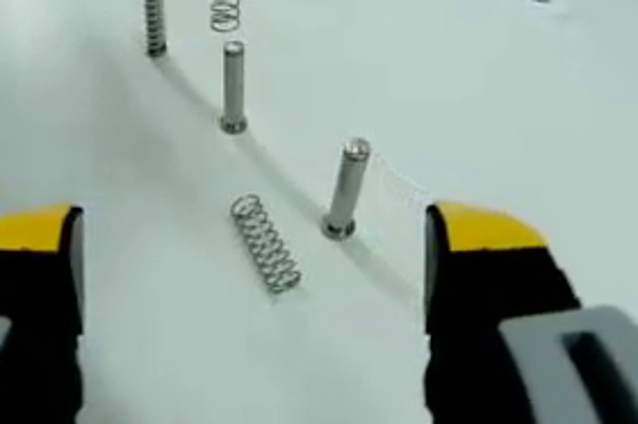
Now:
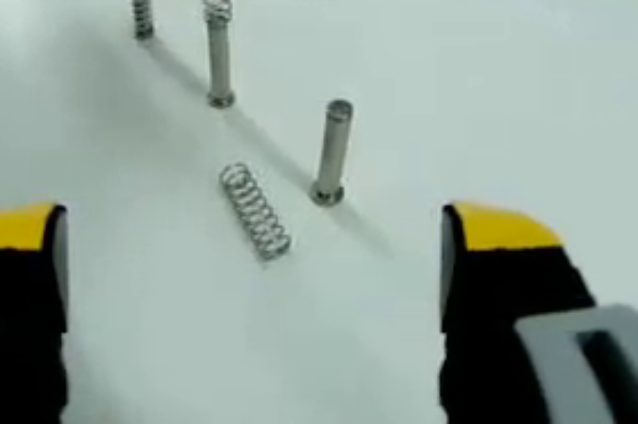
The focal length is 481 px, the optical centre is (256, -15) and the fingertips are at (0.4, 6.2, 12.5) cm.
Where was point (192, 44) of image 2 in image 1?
[206, 66]
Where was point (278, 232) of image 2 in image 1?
[288, 266]
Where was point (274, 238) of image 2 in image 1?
[284, 272]
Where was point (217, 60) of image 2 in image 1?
[232, 86]
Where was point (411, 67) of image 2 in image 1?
[426, 95]
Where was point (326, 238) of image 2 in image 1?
[337, 272]
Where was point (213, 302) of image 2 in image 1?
[220, 333]
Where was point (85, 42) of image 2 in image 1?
[95, 55]
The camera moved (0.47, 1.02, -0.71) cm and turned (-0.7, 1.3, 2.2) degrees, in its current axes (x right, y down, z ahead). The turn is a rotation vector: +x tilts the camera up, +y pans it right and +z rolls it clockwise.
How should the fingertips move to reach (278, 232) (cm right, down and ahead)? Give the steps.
Same point in image 1: (288, 266)
Lens distortion: too large to triangulate
Estimated depth ~ 19.2 cm
Right of the camera ~ 1.0 cm
Down from the camera ~ 10.9 cm
From the fingertips = (right, down, depth) - fingertips = (1.0, 10.9, 19.2) - (0.4, 6.2, 12.5) = (0.6, 4.7, 6.7) cm
Would closing now pinch that exact spot? no
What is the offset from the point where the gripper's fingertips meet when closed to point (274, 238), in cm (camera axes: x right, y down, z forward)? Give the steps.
Same point in image 1: (284, 272)
Lens distortion: too large to triangulate
Estimated depth ~ 19.0 cm
Right of the camera ~ 0.8 cm
Down from the camera ~ 11.1 cm
From the fingertips = (right, down, depth) - fingertips = (0.8, 11.1, 19.0) - (0.4, 6.2, 12.5) = (0.4, 4.9, 6.5) cm
Would closing now pinch that exact spot? no
